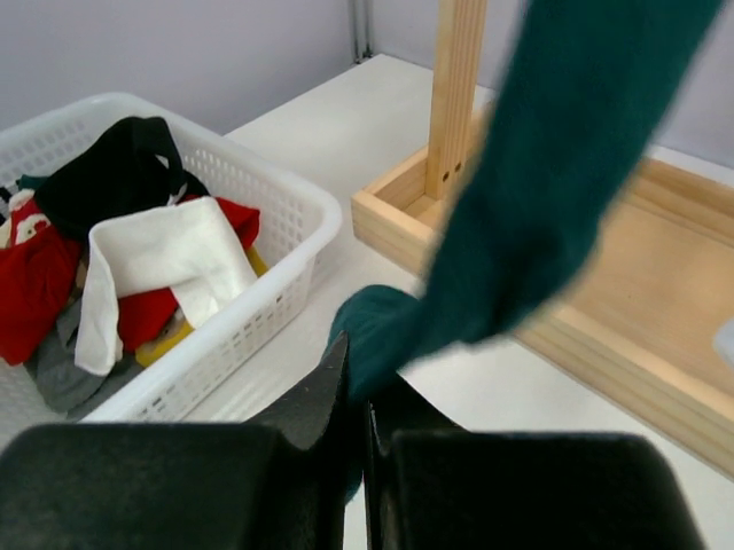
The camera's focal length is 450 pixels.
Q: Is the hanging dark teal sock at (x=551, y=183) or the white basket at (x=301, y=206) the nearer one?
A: That's the hanging dark teal sock.
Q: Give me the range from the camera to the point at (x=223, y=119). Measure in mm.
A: It's roughly 674 millimeters from the lens.
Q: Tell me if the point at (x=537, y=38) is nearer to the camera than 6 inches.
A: yes
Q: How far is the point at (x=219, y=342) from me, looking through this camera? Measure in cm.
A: The depth is 25.7 centimeters.
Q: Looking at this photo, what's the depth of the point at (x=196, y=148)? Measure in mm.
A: Close to 408 millimeters.
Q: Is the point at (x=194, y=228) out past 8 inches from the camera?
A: yes
